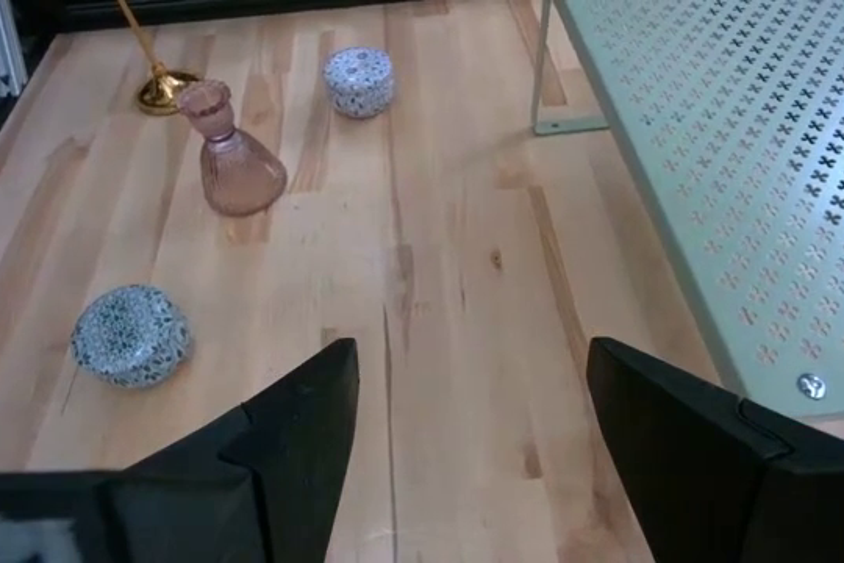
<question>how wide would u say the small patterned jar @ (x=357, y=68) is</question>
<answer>56 mm or so.</answer>
